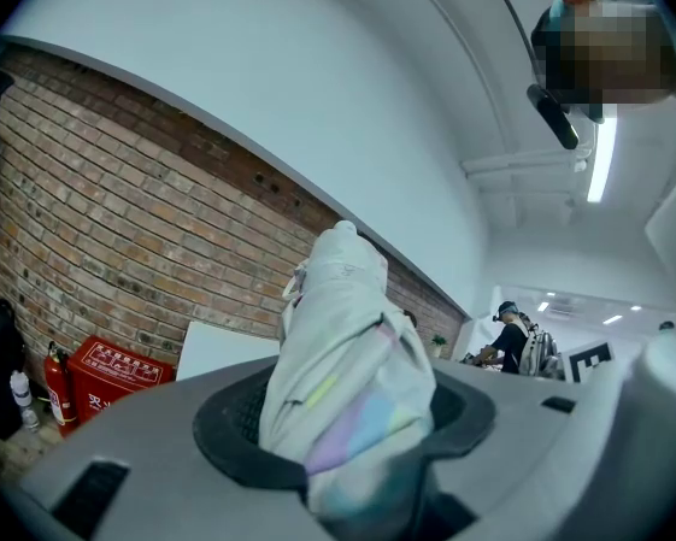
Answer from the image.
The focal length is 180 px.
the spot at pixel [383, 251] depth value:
46.0 in
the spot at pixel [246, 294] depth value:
28.3 in
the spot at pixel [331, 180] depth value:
28.7 in
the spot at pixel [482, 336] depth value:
114.8 in
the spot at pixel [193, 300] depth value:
23.5 in
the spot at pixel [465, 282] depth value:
76.6 in
